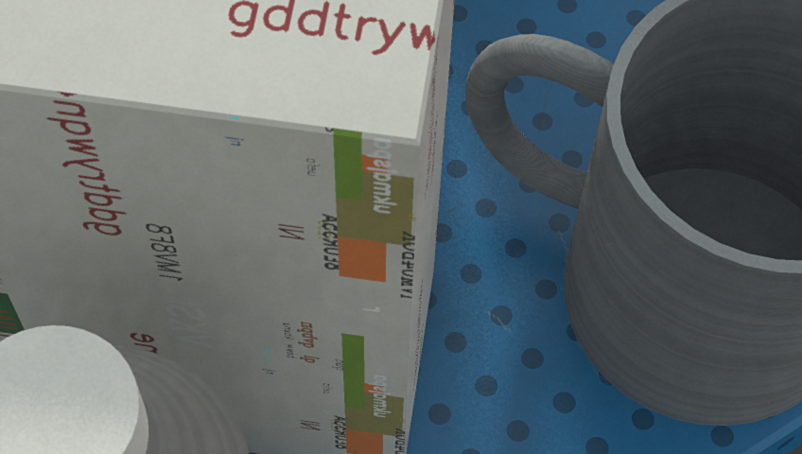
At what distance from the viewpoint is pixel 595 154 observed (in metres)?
0.377

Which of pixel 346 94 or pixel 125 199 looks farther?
pixel 125 199

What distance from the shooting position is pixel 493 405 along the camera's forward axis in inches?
16.65

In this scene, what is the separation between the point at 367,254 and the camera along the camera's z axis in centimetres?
30.4

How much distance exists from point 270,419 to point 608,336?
8.8 centimetres

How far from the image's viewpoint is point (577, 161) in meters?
0.457

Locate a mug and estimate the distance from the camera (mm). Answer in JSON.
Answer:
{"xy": [710, 168], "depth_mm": 452}

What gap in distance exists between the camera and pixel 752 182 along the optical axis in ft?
1.478

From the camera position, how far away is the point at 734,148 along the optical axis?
1.446 feet

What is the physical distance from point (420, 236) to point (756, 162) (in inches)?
6.19

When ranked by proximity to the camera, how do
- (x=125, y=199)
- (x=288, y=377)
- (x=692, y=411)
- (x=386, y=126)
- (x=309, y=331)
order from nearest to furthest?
(x=386, y=126)
(x=125, y=199)
(x=309, y=331)
(x=288, y=377)
(x=692, y=411)

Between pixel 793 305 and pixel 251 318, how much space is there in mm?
119

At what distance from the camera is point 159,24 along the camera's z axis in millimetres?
275

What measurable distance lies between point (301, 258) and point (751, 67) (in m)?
0.152

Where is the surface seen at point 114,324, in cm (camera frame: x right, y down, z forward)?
(-6.3, 2.1, 35.2)

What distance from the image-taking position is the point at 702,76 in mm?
409

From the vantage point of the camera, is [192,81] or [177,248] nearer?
[192,81]

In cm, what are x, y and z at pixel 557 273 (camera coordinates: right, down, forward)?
(4.3, 1.3, 44.1)
